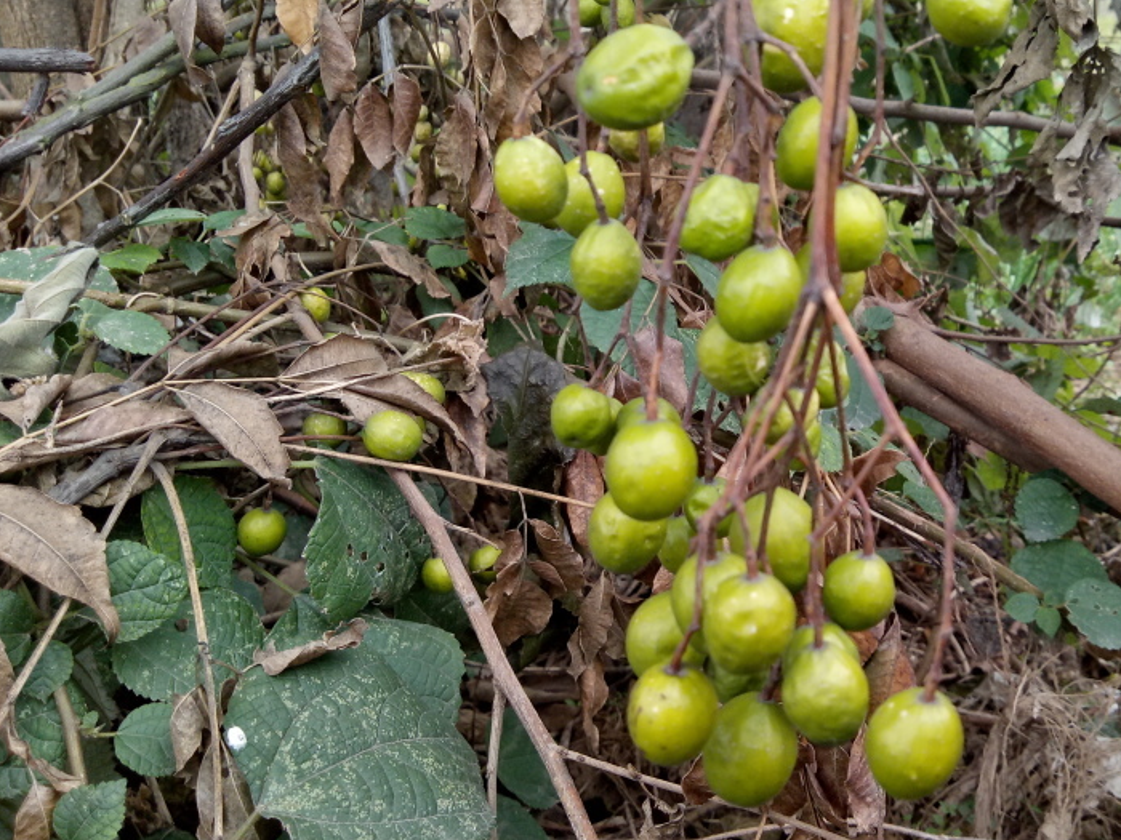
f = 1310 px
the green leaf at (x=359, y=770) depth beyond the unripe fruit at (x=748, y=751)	8.8cm
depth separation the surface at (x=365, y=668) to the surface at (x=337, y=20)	5.3cm
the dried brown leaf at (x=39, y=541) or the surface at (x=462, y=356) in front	The dried brown leaf at (x=39, y=541)
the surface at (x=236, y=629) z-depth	28.9cm
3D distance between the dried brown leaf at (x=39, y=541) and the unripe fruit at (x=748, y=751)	17.2cm
